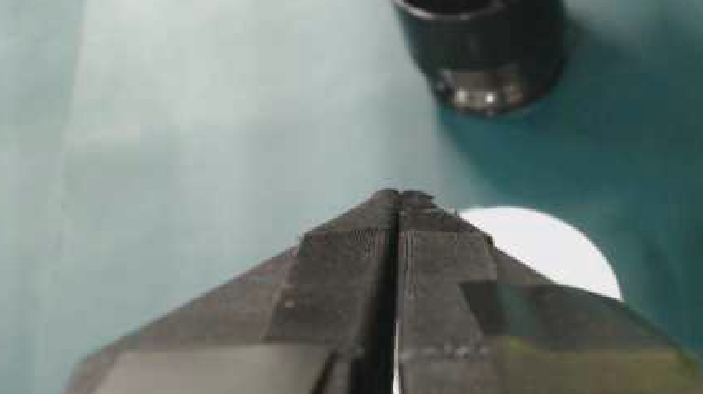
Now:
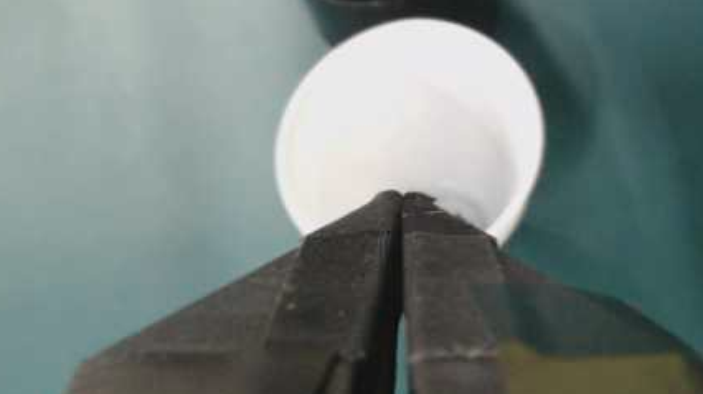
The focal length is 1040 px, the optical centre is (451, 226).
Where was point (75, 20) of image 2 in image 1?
[187, 185]
